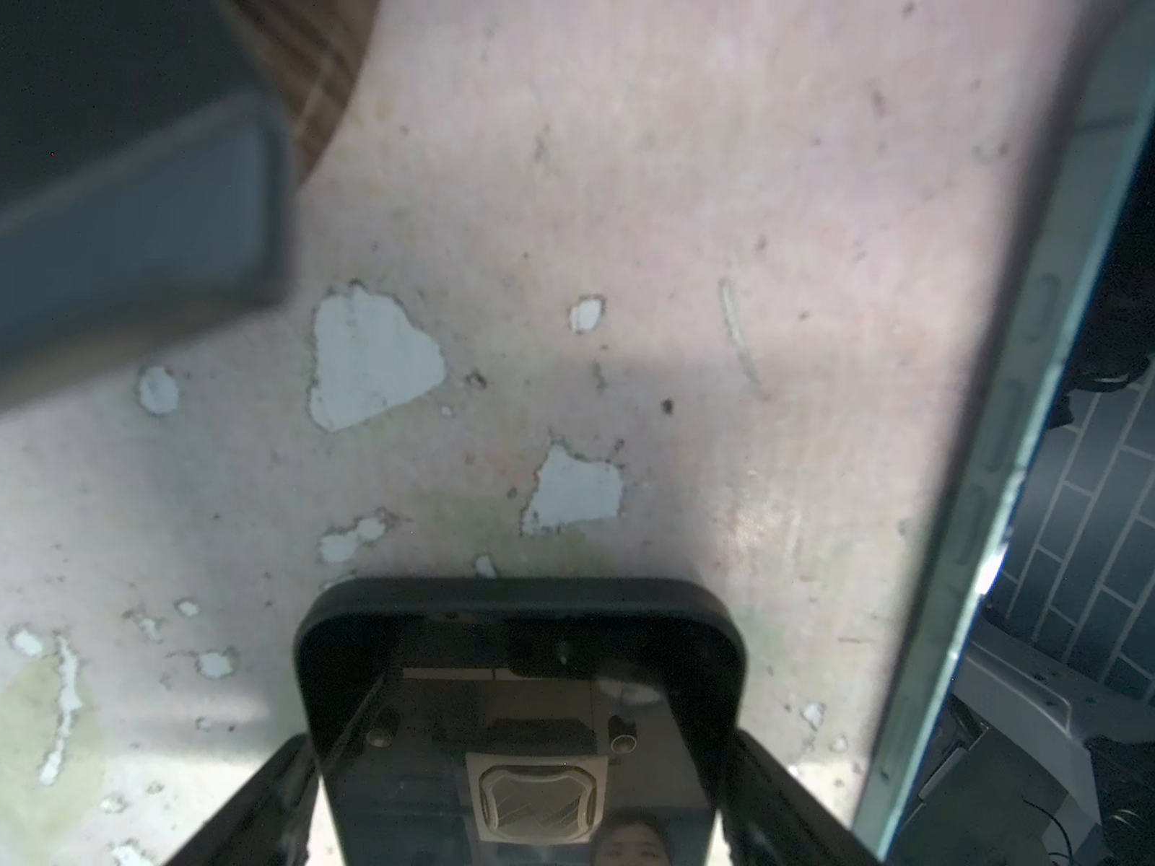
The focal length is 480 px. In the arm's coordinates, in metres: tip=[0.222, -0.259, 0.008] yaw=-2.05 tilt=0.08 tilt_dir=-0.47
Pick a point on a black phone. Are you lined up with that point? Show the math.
Black phone: at (524, 714)
Spot straight below the gripper: (508, 755)
Offset right in the picture: about 0.003 m
Offset up in the picture: about 0.017 m
Picture right, in the arm's axes = (cos(yaw), sin(yaw)) = (cos(-2.05), sin(-2.05)) = (-0.461, -0.887)
Picture up, in the arm's axes = (-sin(yaw), cos(yaw)) = (0.887, -0.461)
Move = offset right * picture right + offset up * picture up = 0.003 * (-0.461, -0.887) + 0.017 * (0.887, -0.461) = (0.014, -0.010) m
New position = tip + move = (0.222, -0.259) + (0.014, -0.010) = (0.236, -0.269) m
Length of the move = sqrt(0.014^2 + (-0.010)^2) = 0.017 m
Lined up (within 0.02 m)? 0.017 < 0.02, so yes
